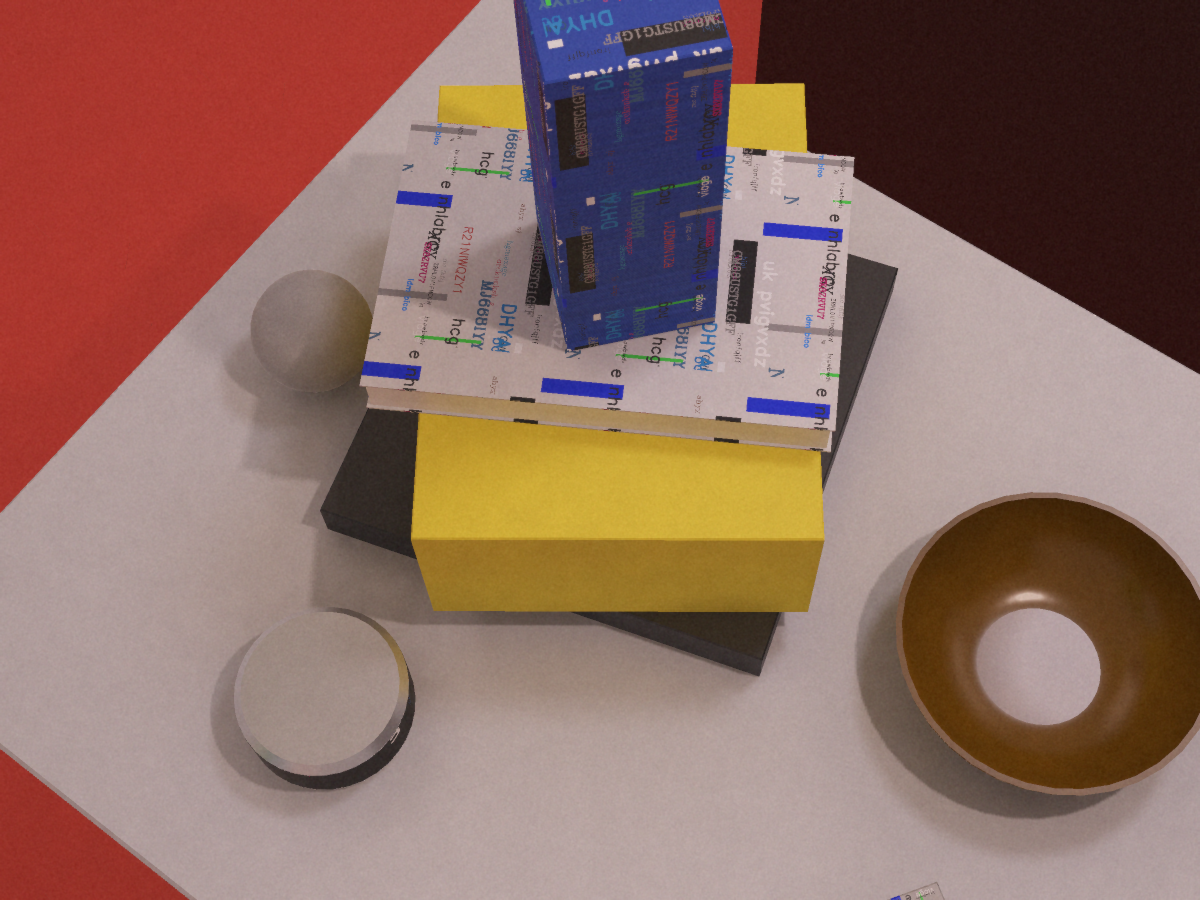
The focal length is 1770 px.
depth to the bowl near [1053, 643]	0.885m
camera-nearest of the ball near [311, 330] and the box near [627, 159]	The box
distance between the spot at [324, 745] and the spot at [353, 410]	0.199m
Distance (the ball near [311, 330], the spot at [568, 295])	0.201m
